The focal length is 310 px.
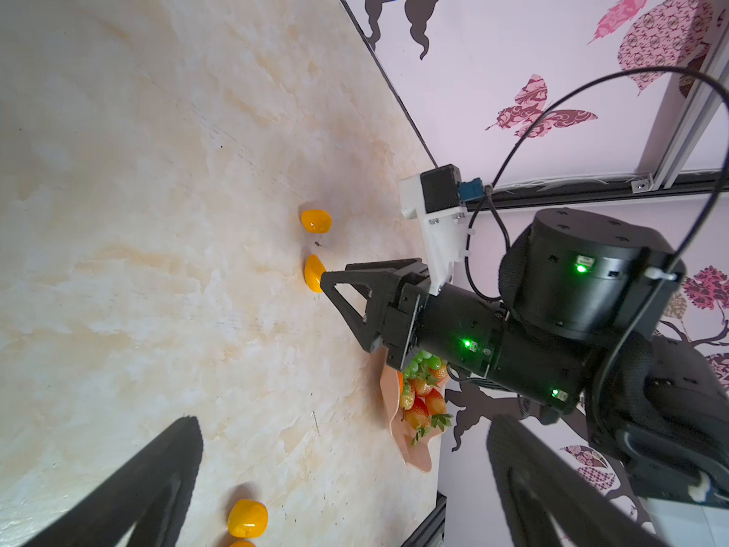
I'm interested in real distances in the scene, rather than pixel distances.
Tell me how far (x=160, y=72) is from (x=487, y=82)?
1.756 feet

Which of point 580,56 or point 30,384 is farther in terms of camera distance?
point 580,56

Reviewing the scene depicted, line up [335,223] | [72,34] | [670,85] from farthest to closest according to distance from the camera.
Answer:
[670,85], [335,223], [72,34]

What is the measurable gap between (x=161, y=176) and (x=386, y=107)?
15.47 inches

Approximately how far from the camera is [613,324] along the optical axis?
0.626 ft

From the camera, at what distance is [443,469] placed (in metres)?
0.828

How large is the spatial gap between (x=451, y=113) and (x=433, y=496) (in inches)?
30.92

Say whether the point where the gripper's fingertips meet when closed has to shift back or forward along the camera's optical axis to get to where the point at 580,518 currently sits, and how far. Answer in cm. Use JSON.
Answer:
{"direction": "back", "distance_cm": 3.3}

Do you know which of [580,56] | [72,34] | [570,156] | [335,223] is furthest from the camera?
[570,156]

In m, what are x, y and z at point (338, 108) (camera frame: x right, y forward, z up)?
(-0.034, 0.376, 0.194)

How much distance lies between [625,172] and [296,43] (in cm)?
82.1

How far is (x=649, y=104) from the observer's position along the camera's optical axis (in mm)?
573

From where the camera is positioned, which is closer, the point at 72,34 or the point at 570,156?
the point at 72,34

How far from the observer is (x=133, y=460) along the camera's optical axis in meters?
0.073

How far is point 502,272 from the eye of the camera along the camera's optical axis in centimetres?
21.7

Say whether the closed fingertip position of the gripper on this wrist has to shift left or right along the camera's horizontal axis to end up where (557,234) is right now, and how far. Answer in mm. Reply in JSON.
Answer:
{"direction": "right", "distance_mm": 115}

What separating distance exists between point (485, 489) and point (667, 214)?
0.728m

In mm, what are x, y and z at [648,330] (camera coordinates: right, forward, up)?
(158, 188, -30)

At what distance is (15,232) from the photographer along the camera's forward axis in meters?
0.137

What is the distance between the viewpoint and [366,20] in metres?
0.440

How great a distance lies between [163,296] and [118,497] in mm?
163

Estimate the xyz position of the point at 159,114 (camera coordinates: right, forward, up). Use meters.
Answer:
(-0.140, 0.193, 0.102)

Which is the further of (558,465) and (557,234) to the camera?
(557,234)

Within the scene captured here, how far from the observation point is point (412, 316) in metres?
0.230

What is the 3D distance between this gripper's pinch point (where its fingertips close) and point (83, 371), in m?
0.167

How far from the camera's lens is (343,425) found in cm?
40.0

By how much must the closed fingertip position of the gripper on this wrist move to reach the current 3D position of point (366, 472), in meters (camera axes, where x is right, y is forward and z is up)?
(0.008, 0.361, -0.223)
